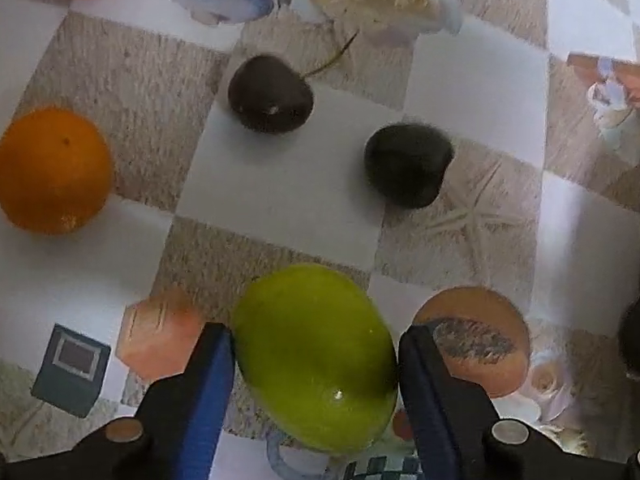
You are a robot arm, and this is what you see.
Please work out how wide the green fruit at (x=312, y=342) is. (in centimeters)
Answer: roughly 3.5 centimeters
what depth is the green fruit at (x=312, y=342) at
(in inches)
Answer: The depth is 4.2 inches.
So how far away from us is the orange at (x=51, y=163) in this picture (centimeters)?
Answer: The depth is 12.0 centimeters.
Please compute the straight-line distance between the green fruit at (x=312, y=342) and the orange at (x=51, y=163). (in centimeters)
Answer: My estimate is 8.2 centimeters.
